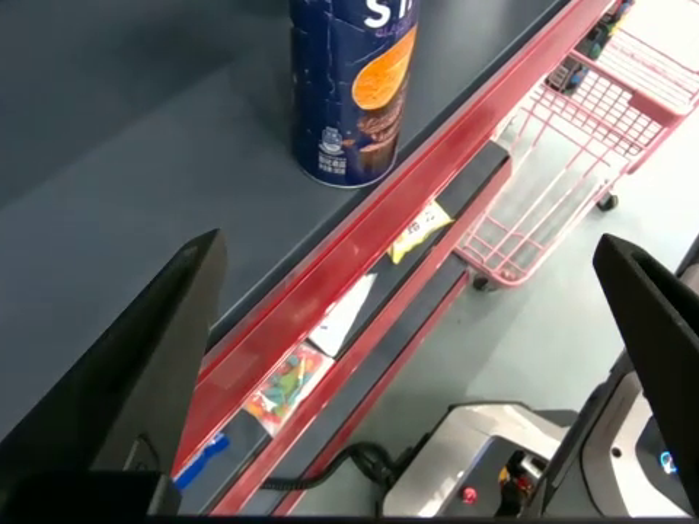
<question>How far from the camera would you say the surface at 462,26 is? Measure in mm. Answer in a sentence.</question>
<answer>The estimated depth of the surface at 462,26 from the camera is 379 millimetres.</answer>
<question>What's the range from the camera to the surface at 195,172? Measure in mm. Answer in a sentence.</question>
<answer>The surface at 195,172 lies at roughly 298 millimetres from the camera.</answer>
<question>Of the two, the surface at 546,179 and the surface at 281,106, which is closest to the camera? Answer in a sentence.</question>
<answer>Comparing the surface at 546,179 with the surface at 281,106, the nearer to the camera is the surface at 281,106.</answer>
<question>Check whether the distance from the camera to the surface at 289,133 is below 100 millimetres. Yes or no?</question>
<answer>No</answer>
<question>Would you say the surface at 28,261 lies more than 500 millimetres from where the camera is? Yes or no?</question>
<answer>No</answer>
